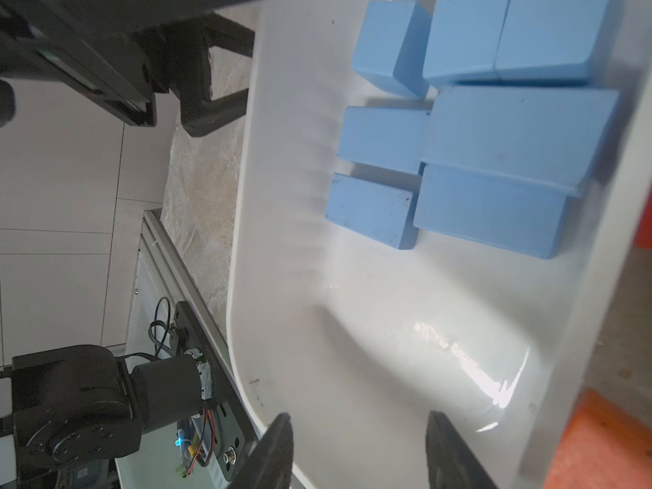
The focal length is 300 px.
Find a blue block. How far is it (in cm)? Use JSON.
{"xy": [531, 135], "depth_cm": 10.7}
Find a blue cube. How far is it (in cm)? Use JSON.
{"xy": [564, 16], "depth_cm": 9.7}
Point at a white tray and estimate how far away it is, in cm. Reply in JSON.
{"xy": [374, 334], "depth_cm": 18.9}
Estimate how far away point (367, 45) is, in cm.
14.8
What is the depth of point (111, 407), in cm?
25.9
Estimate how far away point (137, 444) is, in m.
0.28
